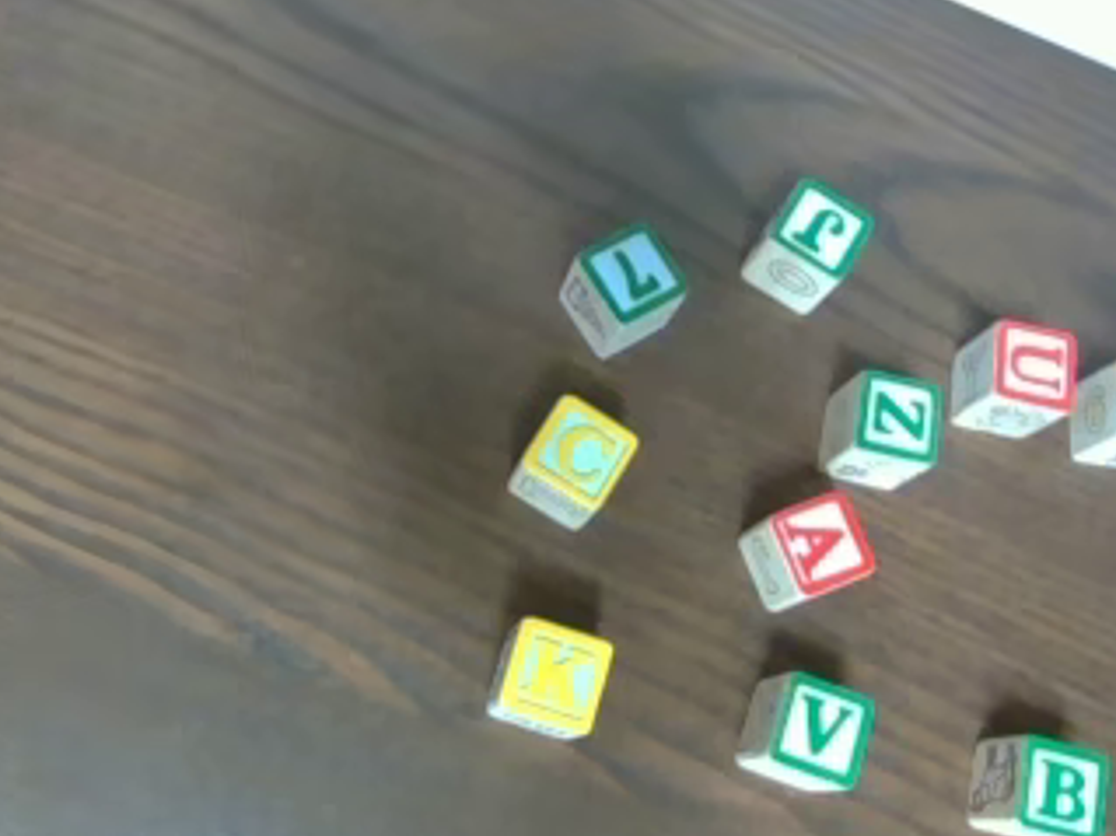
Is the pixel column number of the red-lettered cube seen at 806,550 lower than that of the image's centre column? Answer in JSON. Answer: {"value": "no"}
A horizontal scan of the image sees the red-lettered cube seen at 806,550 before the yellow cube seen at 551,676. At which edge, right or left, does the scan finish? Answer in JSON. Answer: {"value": "left"}
